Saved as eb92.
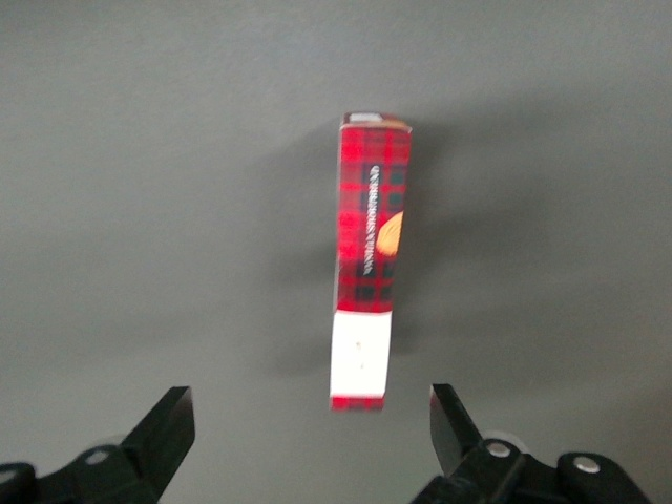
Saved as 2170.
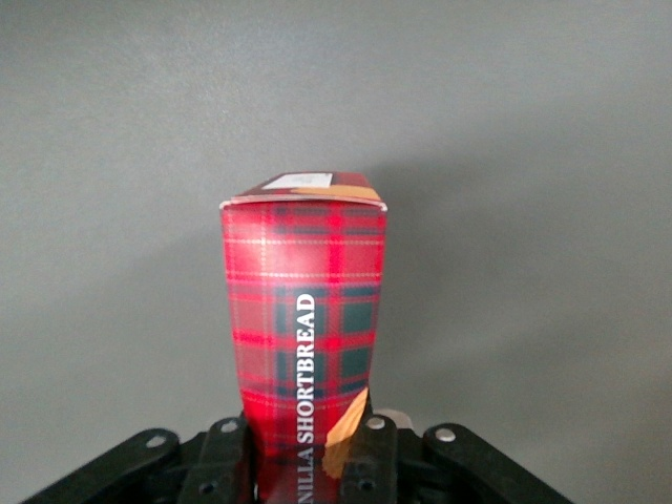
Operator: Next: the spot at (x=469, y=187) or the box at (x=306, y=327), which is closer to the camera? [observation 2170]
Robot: The box at (x=306, y=327).
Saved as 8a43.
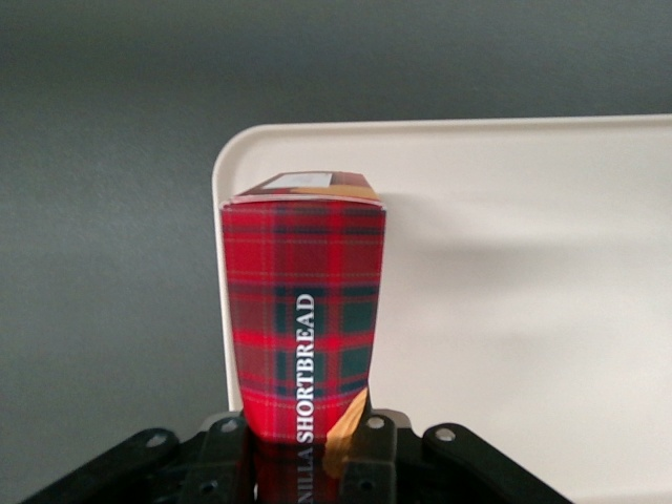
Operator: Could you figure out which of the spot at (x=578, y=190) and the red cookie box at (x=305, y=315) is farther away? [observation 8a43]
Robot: The spot at (x=578, y=190).
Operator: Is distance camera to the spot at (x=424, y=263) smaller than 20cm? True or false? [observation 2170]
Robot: False.
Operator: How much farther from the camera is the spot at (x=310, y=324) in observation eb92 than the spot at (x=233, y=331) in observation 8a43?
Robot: 28.2cm.
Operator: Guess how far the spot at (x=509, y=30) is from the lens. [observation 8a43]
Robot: About 24.9cm.
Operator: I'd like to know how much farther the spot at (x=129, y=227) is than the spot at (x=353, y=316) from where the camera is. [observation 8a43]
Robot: About 13.9cm.
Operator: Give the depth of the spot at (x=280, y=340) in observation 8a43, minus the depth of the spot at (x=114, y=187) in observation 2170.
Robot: -19.8cm.
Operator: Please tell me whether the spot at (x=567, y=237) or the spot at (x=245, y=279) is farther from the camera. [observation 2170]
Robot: The spot at (x=567, y=237).
